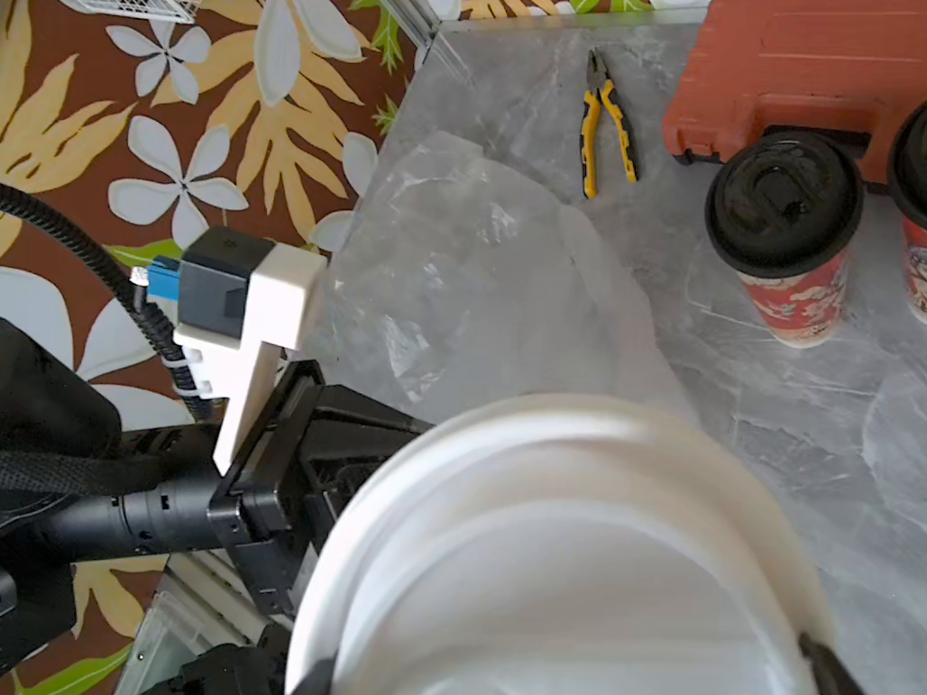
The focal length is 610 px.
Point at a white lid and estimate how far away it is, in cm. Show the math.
Position in the image: (561, 602)
Edges: (292, 642), (795, 642)
Size in pixels = 795 - 292 = 503 px
Actual size ~ 7.3 cm
Distance from the camera = focal length * actual size / size in pixels = 610 * 7.3 / 503 = 8.9 cm
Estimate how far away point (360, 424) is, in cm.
28.3
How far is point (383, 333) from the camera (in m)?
0.713
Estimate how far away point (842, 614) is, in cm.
43.0
